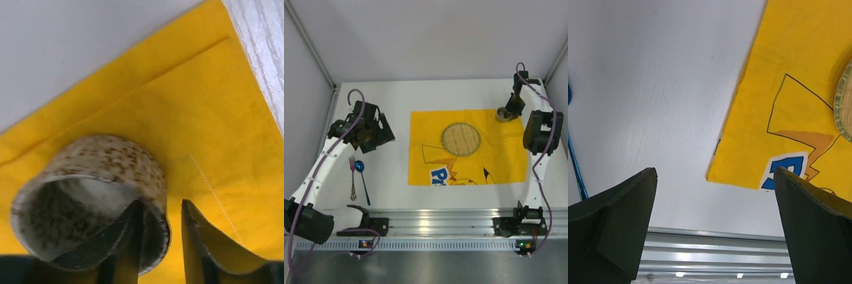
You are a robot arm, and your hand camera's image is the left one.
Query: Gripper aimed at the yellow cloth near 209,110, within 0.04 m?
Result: no
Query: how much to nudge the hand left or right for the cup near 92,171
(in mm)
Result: 26 mm to the left
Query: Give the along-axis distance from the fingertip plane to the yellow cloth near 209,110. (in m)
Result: 0.021 m
